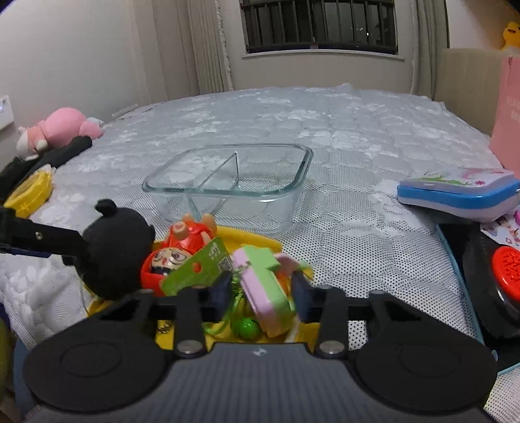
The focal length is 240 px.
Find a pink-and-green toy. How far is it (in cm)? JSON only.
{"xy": [266, 286], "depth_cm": 13.5}
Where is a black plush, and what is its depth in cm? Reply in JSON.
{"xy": [117, 251], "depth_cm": 16.2}
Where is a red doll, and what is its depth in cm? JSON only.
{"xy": [192, 234], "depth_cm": 18.7}
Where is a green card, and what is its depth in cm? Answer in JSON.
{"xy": [201, 264], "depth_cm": 16.4}
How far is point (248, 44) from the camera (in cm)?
182.3
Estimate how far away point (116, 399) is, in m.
0.03
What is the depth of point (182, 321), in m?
0.07
